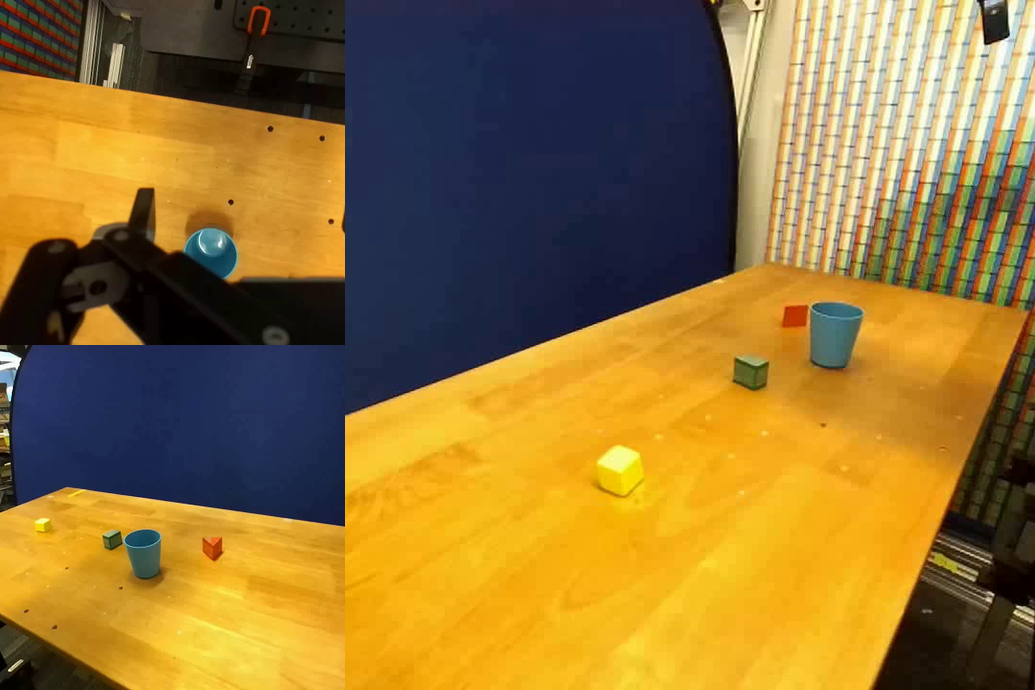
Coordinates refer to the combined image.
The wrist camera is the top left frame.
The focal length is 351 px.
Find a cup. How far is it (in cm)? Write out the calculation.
Position in the image: (215, 249)
Opposite edges: (192, 234), (236, 263)
Apparent size = sqrt((236 - 192)^2 + (263 - 234)^2) = 53 px
True size: about 8.1 cm
Distance from the camera = focal length * true size / apparent size = 351 * 8.1 / 53 = 53.6 cm
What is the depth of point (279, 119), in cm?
54.6
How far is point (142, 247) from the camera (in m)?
0.11
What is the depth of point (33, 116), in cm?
60.4
